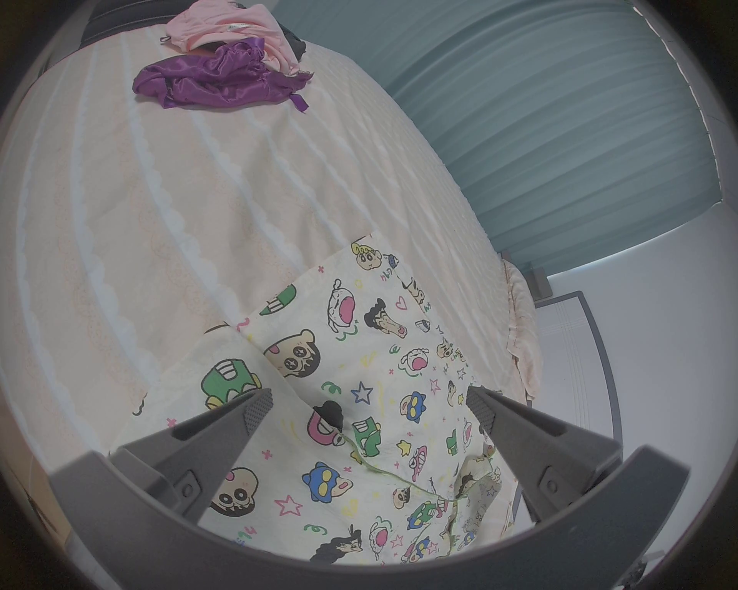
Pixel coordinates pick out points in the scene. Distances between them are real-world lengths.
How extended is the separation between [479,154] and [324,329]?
145.3 cm

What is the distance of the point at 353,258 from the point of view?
24.2cm

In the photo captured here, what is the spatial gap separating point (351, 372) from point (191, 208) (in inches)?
8.70

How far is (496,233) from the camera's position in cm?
130.5

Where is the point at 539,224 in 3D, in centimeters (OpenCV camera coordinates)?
(123.6, -50.4, 111.3)

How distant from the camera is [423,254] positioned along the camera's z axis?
1.232ft

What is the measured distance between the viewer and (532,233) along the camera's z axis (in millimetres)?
1184

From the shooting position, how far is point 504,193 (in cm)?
109.4

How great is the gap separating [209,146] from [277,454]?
31.5 cm

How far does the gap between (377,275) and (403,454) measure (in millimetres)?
230

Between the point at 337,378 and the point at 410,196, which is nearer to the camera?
the point at 337,378

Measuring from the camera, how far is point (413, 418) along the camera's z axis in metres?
0.233

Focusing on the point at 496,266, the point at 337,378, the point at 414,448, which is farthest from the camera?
the point at 496,266

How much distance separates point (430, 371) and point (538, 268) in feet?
5.582

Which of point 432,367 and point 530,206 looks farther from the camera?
point 530,206

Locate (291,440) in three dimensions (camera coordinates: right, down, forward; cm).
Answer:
(-6.4, 12.1, 13.5)

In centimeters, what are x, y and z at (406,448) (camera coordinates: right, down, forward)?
(4.7, 19.1, 20.6)

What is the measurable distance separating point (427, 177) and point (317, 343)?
648 millimetres

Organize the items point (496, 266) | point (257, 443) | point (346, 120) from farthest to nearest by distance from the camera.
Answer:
point (496, 266), point (346, 120), point (257, 443)

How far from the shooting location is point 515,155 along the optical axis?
903 millimetres

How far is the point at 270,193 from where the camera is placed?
0.638ft

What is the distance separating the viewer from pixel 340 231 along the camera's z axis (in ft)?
0.810

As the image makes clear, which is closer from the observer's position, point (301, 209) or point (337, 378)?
point (337, 378)
